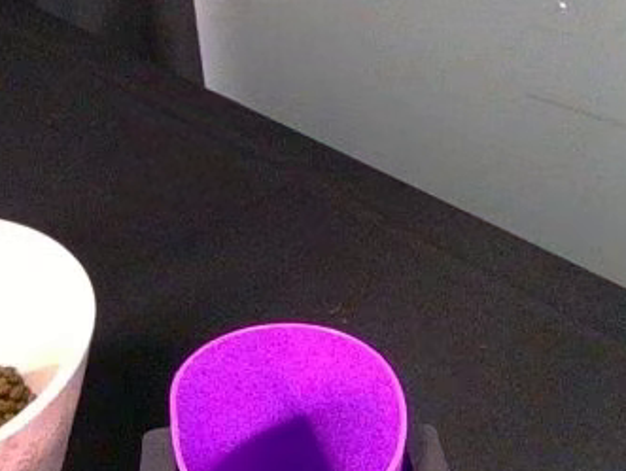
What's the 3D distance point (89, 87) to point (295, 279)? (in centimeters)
27.2 cm
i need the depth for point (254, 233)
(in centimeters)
42.3 cm
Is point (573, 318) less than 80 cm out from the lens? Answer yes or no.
yes
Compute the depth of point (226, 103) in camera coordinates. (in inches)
21.7 in
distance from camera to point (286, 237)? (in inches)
16.7 in
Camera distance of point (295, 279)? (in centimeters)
39.6 cm
